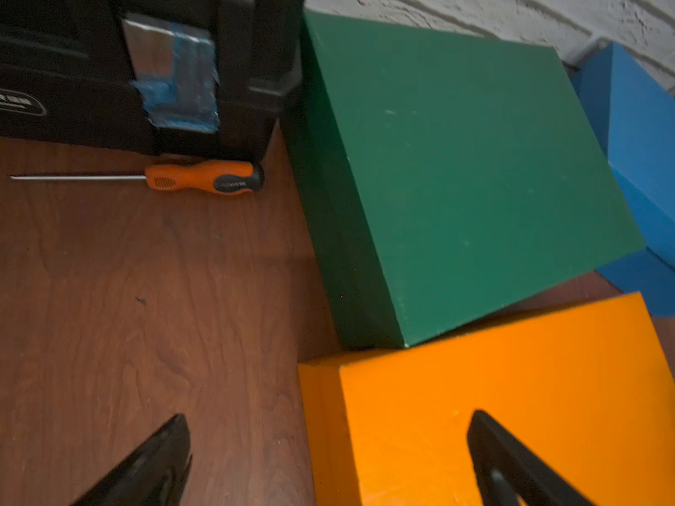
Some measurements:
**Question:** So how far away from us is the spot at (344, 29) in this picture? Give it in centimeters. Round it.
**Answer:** About 23 centimetres

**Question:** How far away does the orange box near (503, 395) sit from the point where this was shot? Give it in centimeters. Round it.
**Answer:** About 21 centimetres

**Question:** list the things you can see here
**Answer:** screwdriver, black case, green, orange and blue boxes, gripper fingers

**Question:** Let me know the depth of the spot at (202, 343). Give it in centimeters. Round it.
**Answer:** About 25 centimetres

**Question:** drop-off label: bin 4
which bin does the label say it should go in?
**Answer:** bin 4

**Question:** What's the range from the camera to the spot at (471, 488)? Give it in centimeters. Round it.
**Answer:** About 18 centimetres

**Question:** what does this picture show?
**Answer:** it shows a wood-look surface with some painted blocks, a screwdriver and a black case, seen from a gripper's camera.

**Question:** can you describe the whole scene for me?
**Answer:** a screwdriver lies on a brown wood-grain surface just below a black case with a patch of shiny tape on it. to the right are a big green box, an orange one in front of it and a blue shape behind, near a white brick wall. two dark gripper fingers poke in from the bottom edge.

